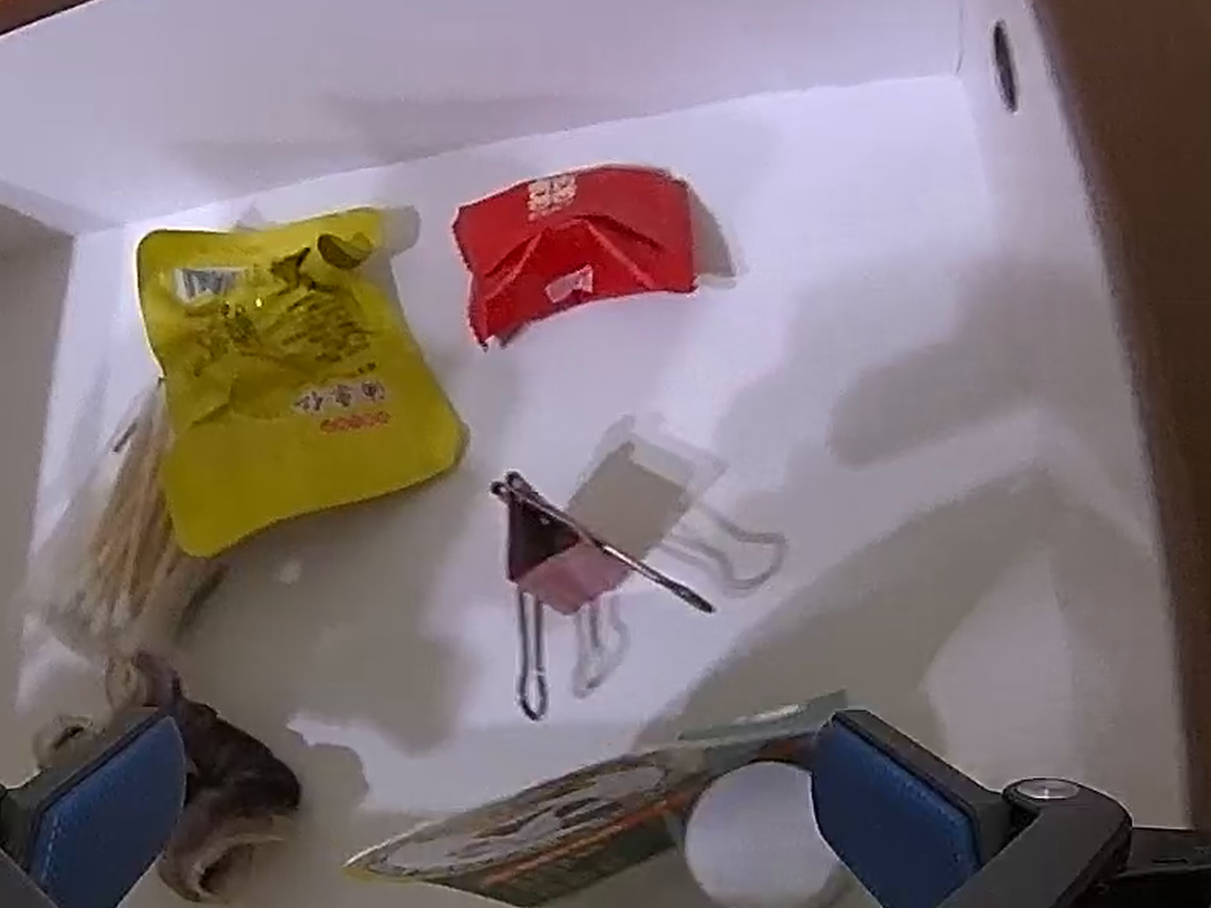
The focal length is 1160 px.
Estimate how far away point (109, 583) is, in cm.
30.8
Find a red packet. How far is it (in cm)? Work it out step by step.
Location: (545, 246)
Endpoints: (470, 272), (692, 214)
Size in the image = √((692 − 470)² + (272 − 214)²) = 229 px
Real size ≈ 6.2 cm
Depth = focal length × real size / size in the image = 1160 × 6.2 / 229 = 31.4 cm
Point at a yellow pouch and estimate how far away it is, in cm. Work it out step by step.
Location: (303, 393)
Endpoints: (167, 400), (399, 317)
Size in the image = √((399 − 167)² + (400 − 317)²) = 246 px
Real size ≈ 7.1 cm
Depth = focal length × real size / size in the image = 1160 × 7.1 / 246 = 33.5 cm
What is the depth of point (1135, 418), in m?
0.156
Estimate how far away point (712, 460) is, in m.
0.287
